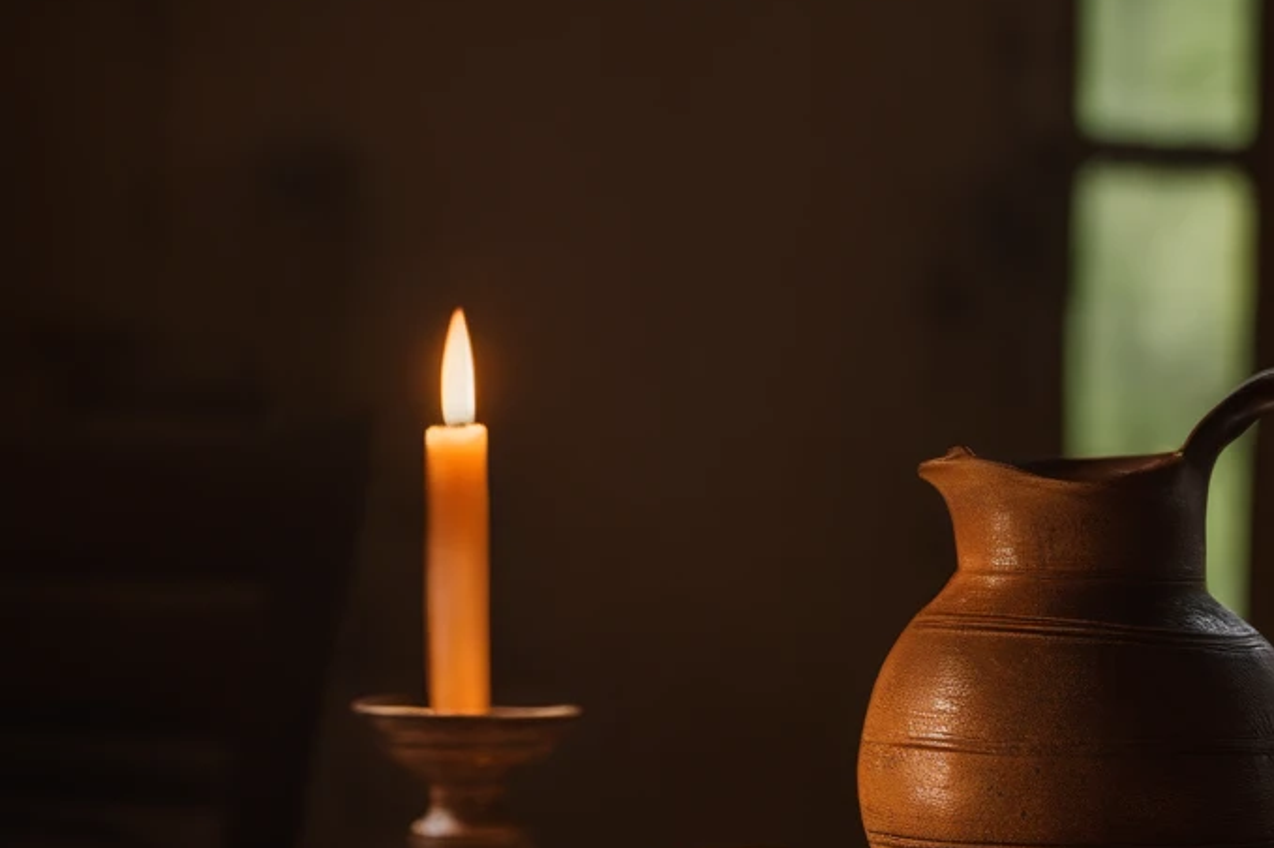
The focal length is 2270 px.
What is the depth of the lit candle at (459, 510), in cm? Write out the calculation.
Edge pixels: (454, 310), (459, 714)
Physical span ≈ 17.8 cm
Span in pixels = √((459 - 454)² + (714 - 310)²) = 404 px
Distance from the camera = focal length × physical span / span in pixels = 2270 × 17.8 / 404 = 100.0 cm
